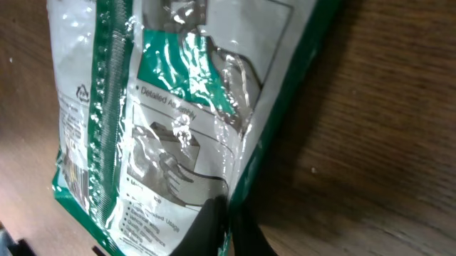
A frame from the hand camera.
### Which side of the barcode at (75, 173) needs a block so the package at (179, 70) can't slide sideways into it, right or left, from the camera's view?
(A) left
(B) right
B

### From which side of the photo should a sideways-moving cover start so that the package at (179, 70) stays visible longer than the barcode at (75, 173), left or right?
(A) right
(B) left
B

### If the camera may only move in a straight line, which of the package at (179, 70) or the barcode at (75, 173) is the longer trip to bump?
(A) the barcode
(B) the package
A

